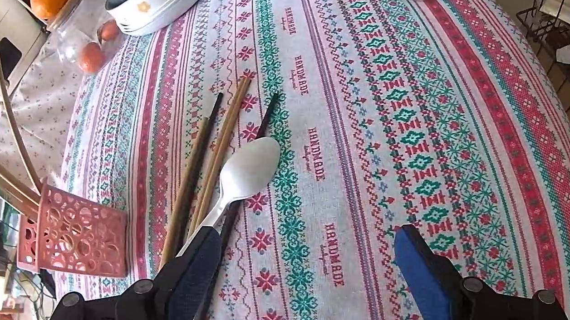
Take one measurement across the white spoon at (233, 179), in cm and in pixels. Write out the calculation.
True size ≈ 2.9 cm
Edges: (223, 165), (247, 198)
Size in pixels = √((247 - 223)² + (198 - 165)²) = 41 px
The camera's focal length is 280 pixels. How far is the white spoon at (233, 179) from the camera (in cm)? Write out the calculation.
Depth = focal length · true size / size in pixels = 280 · 2.9 / 41 = 19.8 cm
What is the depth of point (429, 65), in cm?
19.1
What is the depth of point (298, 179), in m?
0.191
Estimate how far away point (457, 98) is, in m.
0.176
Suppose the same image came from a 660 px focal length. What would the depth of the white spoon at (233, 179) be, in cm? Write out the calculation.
Depth = focal length · true size / size in pixels = 660 · 2.9 / 41 = 46.7 cm
